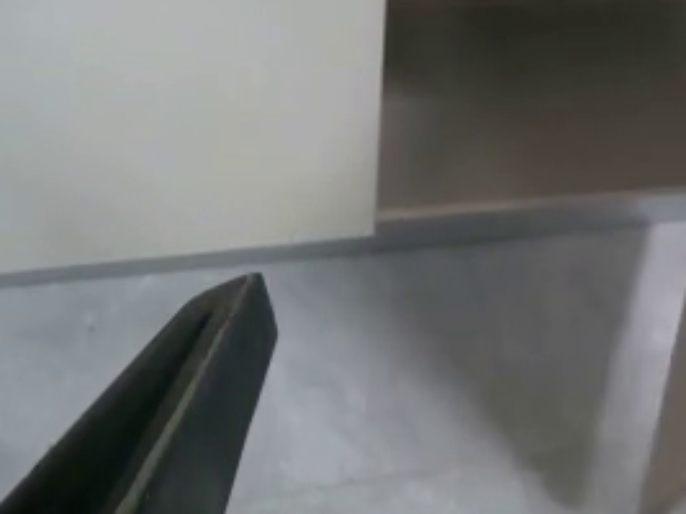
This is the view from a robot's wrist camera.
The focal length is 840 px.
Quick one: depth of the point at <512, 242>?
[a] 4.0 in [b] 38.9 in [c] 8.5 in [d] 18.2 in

b

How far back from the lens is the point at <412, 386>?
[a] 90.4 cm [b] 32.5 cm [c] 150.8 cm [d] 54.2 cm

a

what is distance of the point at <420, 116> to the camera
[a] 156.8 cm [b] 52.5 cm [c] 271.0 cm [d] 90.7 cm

d

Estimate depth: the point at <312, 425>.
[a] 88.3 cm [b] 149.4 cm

a

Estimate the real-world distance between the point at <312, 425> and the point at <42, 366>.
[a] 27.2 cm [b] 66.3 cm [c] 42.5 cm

a

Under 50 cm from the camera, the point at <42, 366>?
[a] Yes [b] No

b

